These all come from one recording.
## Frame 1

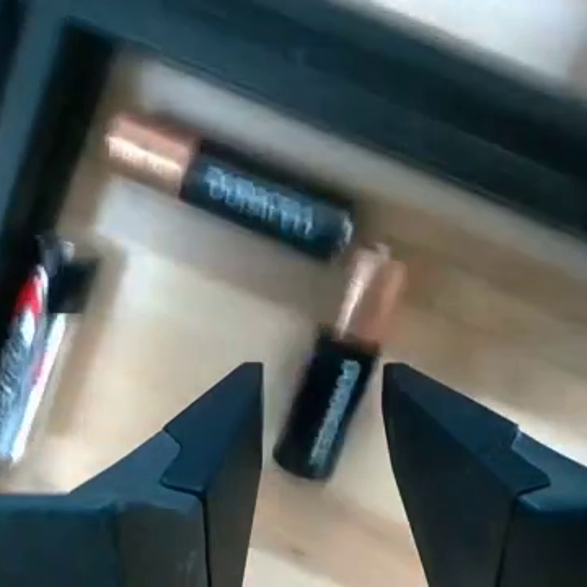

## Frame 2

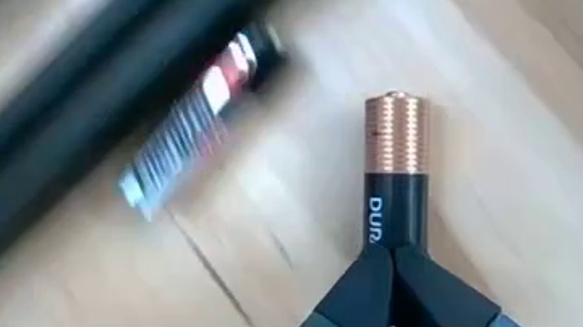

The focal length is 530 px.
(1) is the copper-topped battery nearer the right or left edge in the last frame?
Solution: right
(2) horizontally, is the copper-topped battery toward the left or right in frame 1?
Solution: left
